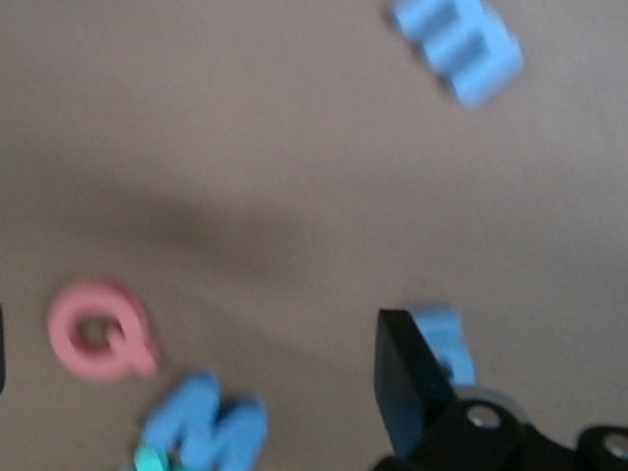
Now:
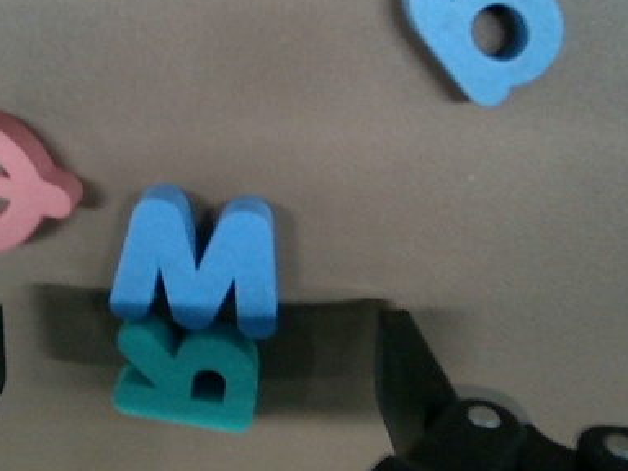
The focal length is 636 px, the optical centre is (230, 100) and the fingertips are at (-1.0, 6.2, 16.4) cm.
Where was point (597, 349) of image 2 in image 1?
out of view
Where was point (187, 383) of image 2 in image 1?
out of view
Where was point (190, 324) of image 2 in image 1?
[191, 469]
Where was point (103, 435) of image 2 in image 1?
out of view
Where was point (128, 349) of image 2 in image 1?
[141, 468]
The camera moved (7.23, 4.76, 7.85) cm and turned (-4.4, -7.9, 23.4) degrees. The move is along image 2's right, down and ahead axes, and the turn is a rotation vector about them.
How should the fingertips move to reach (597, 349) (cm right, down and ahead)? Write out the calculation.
Same point in image 1: out of view, so can't triangulate
Depth by eye ≈ 14.5 cm
Right of the camera = (x − centre x) × depth ÷ focal length = (597 − 230) × 14.5 ÷ 636 = 8.4 cm
Down from the camera = (y − centre y) × depth ÷ focal length = (349 − 100) × 14.5 ÷ 636 = 5.7 cm
Offset = (right, down, depth) − fingertips = (8.4, 5.7, 14.5) − (-1.0, 6.2, 16.4) = (9.4, -0.5, -1.9) cm
If I closed now, would that point be between the fingertips? no
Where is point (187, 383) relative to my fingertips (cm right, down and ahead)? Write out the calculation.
Same point in image 1: out of view, so can't triangulate
Depth by eye ≈ 14.8 cm
Right of the camera = (x − centre x) × depth ÷ focal length = (187 − 230) × 14.8 ÷ 636 = -1.0 cm
Down from the camera = (y − centre y) × depth ÷ focal length = (383 − 100) × 14.8 ÷ 636 = 6.6 cm
Offset = (right, down, depth) − fingertips = (-1.0, 6.6, 14.8) − (-1.0, 6.2, 16.4) = (0.0, 0.4, -1.6) cm
If I closed now, would that point be between the fingertips? yes
